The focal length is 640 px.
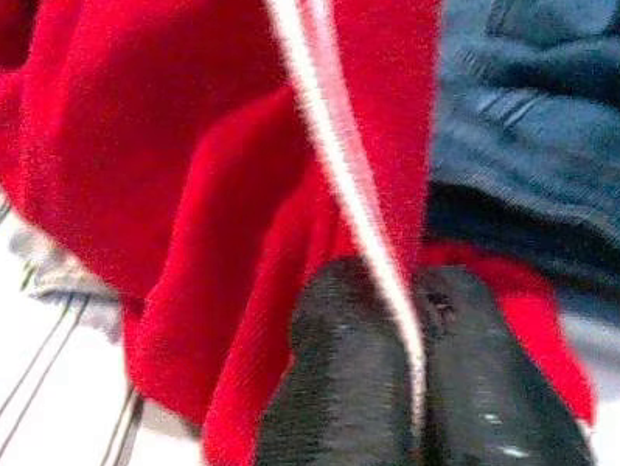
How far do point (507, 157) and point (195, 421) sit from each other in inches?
4.51

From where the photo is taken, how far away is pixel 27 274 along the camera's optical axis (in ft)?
0.80

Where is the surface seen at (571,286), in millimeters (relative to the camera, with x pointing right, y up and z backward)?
(77, -16, -182)

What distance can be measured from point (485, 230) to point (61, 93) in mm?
119

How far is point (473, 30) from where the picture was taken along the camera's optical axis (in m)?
0.26

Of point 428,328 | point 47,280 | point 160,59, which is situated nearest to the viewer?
point 428,328

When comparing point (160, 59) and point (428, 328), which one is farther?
point (160, 59)

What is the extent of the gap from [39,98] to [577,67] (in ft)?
0.56

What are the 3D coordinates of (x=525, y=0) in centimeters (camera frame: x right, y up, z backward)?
(8.4, 9.1, -24.3)

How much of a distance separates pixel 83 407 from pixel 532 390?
0.511ft

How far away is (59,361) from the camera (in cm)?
20.1

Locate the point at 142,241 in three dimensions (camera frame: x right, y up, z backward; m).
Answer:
(-0.044, -0.003, -0.170)

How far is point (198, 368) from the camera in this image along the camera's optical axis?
0.16 metres

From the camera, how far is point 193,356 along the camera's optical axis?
161 millimetres

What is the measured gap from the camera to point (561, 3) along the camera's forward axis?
228mm

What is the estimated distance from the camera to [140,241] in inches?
6.69

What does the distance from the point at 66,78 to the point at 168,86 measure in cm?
2.8

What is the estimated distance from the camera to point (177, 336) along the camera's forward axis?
159mm

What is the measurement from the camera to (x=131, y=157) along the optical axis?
0.15 m

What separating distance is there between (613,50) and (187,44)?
14.8 centimetres

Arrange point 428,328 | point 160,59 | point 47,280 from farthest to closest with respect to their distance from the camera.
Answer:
point 47,280, point 160,59, point 428,328

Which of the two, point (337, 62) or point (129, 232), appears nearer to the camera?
point (337, 62)

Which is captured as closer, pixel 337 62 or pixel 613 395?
pixel 337 62
